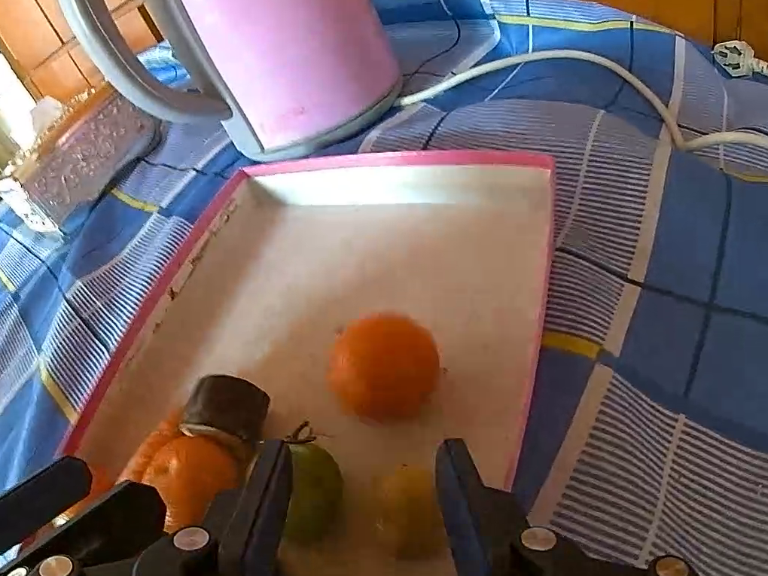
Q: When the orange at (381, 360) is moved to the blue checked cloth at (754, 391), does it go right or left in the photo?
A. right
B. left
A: A
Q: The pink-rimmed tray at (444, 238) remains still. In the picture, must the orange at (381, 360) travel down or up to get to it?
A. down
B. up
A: B
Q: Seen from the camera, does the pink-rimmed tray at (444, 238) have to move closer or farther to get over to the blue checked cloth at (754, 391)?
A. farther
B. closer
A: B
